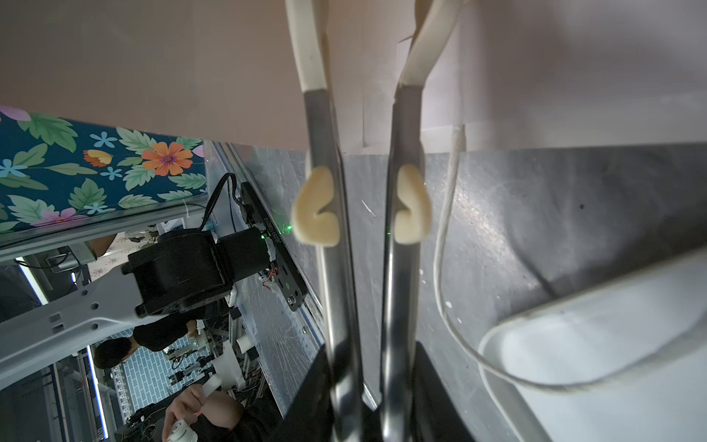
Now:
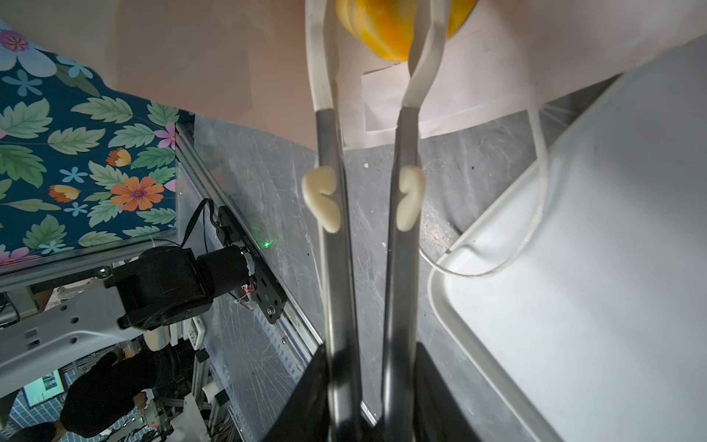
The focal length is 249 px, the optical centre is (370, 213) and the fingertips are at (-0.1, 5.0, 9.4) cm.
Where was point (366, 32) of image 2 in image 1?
out of view
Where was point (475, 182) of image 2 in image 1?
[581, 229]
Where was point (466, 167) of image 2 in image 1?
[570, 202]
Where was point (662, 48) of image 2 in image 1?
out of view
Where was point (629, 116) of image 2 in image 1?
out of view
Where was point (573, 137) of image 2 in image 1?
out of view
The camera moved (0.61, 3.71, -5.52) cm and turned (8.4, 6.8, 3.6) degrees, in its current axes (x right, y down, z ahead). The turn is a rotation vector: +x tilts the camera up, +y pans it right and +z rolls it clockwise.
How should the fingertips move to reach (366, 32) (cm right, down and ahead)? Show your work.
Match in image 1: out of view, so can't triangulate
Depth ≈ 13.3 cm
Right of the camera ≈ -0.2 cm
Down from the camera ≈ -9.1 cm
From the fingertips = (right, down, depth) - fingertips = (-0.2, -9.1, 13.3) - (-0.1, 5.0, 9.4) = (-0.1, -14.1, 3.9) cm
Between the fingers? no
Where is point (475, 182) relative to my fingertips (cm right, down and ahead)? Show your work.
Match in image 1: (581, 229)
Lens distortion: small
Without the rotation = (581, 229) rotated by (-8.4, -6.8, -3.6) degrees = (539, 252)
Parallax in y = 252 - 182 = 70 px
Pixels from centre = 252 - 213 = 39 px
Depth = (focal length * move down - pixels from centre * move ahead) / parallax = (249 * 3.71 - 39 * (-5.52)) / 70 = (923.79 - (-215.28)) / 70 = 1139.07 / 70 = 16.3 cm
Right of the camera = (x - centre x) * depth / focal length = (475 - 370) * 16.3 / 249 = 6.9 cm
Down from the camera = (y - centre y) * depth / focal length = (182 - 213) * 16.3 / 249 = -2.0 cm
From the fingertips = (right, down, depth) - fingertips = (6.9, -2.0, 16.3) - (-0.1, 5.0, 9.4) = (7.0, -7.0, 6.9) cm
Between the fingers? no
